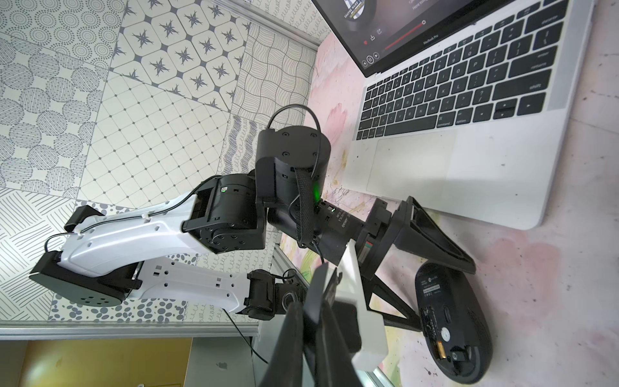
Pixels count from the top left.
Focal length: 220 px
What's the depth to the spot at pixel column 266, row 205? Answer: ~23.1 centimetres
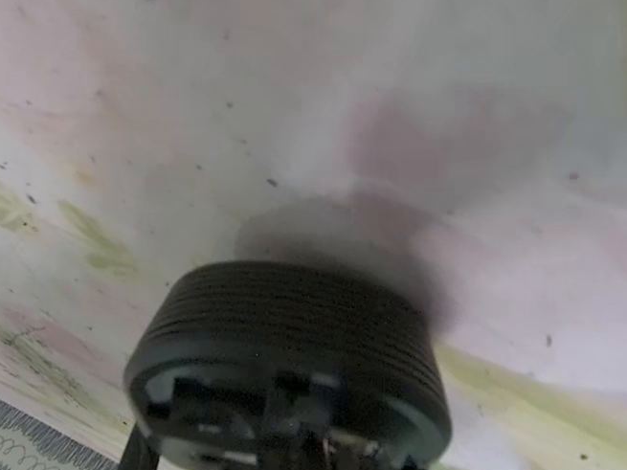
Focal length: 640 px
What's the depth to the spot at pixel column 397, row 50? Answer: ~7.3 centimetres
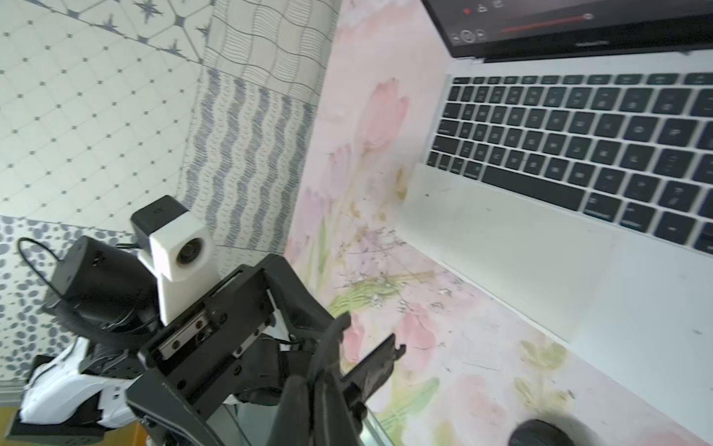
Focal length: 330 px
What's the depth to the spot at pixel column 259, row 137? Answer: ~72.3 centimetres
